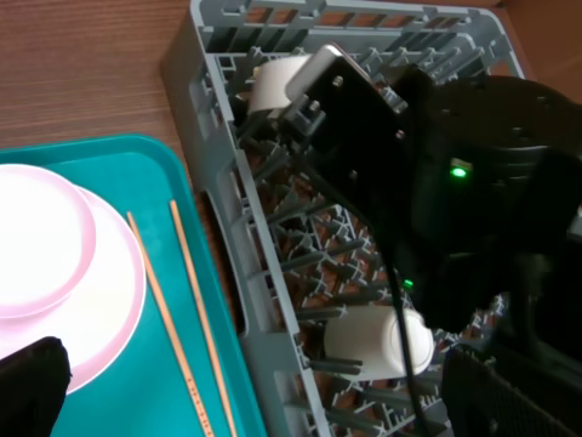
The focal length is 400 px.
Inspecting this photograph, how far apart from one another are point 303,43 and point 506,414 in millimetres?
491

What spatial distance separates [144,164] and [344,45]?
31.1cm

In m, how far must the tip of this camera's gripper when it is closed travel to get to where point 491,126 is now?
0.126

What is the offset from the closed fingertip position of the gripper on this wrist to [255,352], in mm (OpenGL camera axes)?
(-25, -93, -277)

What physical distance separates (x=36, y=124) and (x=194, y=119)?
0.151 meters

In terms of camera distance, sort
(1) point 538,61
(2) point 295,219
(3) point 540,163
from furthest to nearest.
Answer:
1. (1) point 538,61
2. (2) point 295,219
3. (3) point 540,163

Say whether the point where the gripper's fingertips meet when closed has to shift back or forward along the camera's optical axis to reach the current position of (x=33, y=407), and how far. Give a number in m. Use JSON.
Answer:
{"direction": "back", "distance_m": 0.017}

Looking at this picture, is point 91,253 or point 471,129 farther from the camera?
point 91,253

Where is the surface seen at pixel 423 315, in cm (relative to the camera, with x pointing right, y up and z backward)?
(7.3, -5.3, -22.3)

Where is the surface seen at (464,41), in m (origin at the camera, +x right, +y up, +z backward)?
(0.269, 0.275, -0.635)

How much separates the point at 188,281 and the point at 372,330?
181mm

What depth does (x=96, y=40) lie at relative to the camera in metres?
0.407

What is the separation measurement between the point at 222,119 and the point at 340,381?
29.2cm

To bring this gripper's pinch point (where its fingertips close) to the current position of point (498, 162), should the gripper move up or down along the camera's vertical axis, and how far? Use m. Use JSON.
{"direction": "up", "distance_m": 0.055}

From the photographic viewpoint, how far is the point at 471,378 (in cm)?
8.7

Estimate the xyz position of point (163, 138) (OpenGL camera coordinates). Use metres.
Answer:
(-0.138, 0.086, -0.415)

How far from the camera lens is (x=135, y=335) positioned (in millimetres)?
351

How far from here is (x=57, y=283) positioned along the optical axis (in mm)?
326

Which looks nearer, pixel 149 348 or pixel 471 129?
pixel 471 129

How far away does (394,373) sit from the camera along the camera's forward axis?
34.4 cm

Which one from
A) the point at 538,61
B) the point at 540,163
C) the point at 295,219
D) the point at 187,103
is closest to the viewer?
the point at 540,163

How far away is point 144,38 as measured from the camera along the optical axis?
43.5 cm

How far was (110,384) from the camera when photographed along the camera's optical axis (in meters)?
0.332

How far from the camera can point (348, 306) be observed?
41.4 centimetres

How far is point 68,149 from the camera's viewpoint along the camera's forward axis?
13.95 inches

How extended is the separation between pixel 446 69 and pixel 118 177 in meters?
0.547

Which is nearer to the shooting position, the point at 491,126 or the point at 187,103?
the point at 491,126
